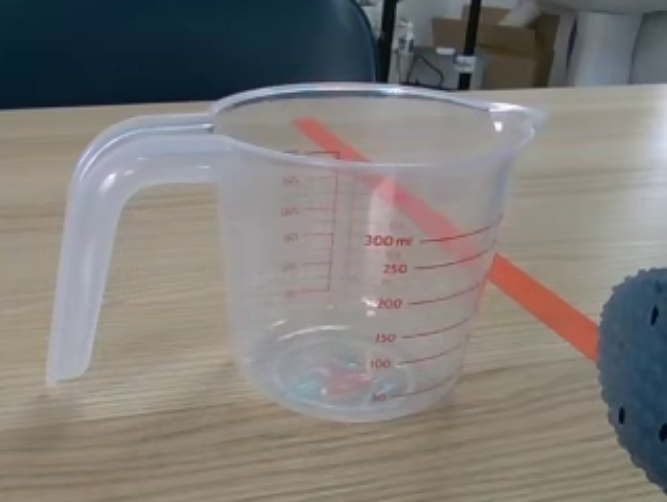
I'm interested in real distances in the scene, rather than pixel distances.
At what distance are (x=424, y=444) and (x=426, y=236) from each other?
0.07m

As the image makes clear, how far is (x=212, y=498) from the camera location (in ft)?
0.70

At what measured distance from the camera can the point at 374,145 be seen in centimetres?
27.9

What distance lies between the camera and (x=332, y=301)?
0.23m

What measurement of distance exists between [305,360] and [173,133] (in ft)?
0.24

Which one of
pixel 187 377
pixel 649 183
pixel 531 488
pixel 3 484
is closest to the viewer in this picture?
pixel 3 484

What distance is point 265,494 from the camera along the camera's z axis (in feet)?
0.71

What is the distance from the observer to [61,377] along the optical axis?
10.07 inches

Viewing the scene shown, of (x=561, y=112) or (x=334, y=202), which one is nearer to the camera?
(x=334, y=202)

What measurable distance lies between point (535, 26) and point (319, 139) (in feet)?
7.96

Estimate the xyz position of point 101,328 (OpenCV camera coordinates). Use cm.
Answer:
(-8.4, 2.8, 29.1)

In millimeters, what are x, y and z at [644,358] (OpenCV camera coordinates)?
(37, 13, 105)

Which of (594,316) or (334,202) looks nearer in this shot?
(334,202)

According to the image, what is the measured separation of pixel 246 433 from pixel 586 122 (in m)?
0.47

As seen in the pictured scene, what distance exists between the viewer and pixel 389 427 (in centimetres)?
25.2

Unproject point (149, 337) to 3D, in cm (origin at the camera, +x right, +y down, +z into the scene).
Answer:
(-6.6, 3.1, 28.9)

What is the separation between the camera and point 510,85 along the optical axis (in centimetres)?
265.8

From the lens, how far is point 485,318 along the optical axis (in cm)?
32.6

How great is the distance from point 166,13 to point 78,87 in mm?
106

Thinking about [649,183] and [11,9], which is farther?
[11,9]

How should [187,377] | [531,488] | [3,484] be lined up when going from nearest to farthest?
1. [3,484]
2. [531,488]
3. [187,377]

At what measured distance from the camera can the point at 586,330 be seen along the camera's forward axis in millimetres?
324

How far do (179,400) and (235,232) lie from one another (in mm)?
62
